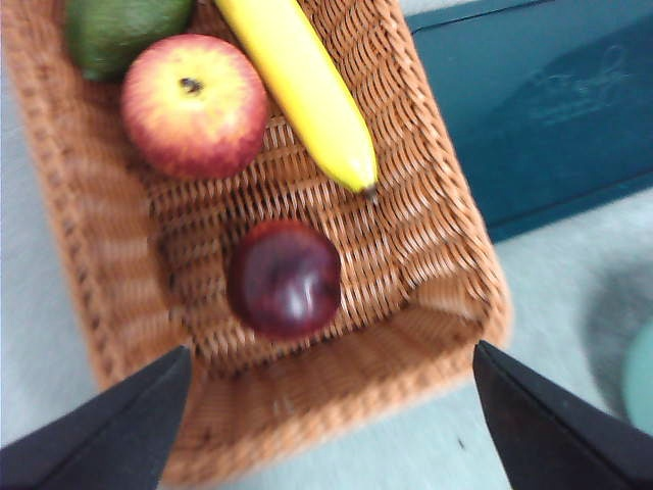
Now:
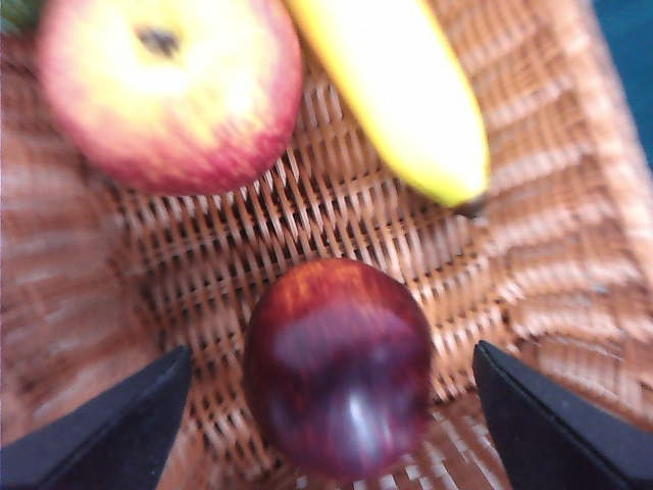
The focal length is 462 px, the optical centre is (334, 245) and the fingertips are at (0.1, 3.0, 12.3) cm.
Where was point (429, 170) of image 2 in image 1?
[341, 166]
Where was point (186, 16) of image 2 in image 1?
[206, 75]
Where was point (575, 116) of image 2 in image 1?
[421, 139]
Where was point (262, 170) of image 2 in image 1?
[242, 166]
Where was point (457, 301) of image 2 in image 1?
[368, 263]
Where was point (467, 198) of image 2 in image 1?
[365, 185]
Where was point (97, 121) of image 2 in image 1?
[156, 126]
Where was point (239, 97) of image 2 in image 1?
[231, 116]
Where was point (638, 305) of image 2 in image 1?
[462, 246]
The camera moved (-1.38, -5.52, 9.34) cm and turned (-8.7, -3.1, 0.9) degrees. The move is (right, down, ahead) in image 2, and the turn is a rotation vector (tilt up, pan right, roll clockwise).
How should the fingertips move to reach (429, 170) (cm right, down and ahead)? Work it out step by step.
Match in image 1: (341, 166)
Lens distortion: small
Without the rotation = (341, 166) rotated by (8.7, 3.1, -0.9) degrees = (365, 91)
Disparity in y = 91 - 170 = -79 px
Pixels from centre = 91 - 245 = -154 px
Depth = (focal length * move down - pixels from centre * move ahead) / disparity = (462 * (-5.52) - (-154) * 9.34) / (-79) = (-2550.24 - (-1438.36)) / (-79) = -1111.88 / (-79) = 14.1 cm
Right of the camera = (x - centre x) * depth / focal length = (429 - 334) * 14.1 / 462 = 2.9 cm
Down from the camera = (y - centre y) * depth / focal length = (170 - 245) * 14.1 / 462 = -2.3 cm
From the fingertips = (right, down, depth) - fingertips = (2.9, -2.3, 14.1) - (0.1, 3.0, 12.3) = (2.8, -5.3, 1.8) cm
Would closing now pinch that exact spot? no
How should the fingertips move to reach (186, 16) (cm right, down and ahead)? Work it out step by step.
Match in image 1: (206, 75)
Lens distortion: small
Without the rotation = (206, 75) rotated by (8.7, 3.1, -0.9) degrees = (221, -5)
Disparity in x = 221 - 186 = 35 px
Pixels from centre = 221 - 334 = -113 px
Depth = (focal length * move right - pixels from centre * move ahead) / disparity = (462 * (-1.38) - (-113) * 9.34) / 35 = (-637.56 - (-1055.42)) / 35 = 417.86 / 35 = 11.9 cm
Right of the camera = (x - centre x) * depth / focal length = (186 - 334) * 11.9 / 462 = -3.8 cm
Down from the camera = (y - centre y) * depth / focal length = (16 - 245) * 11.9 / 462 = -5.9 cm
From the fingertips = (right, down, depth) - fingertips = (-3.8, -5.9, 11.9) - (0.1, 3.0, 12.3) = (-3.9, -8.9, -0.4) cm
Would closing now pinch that exact spot? no
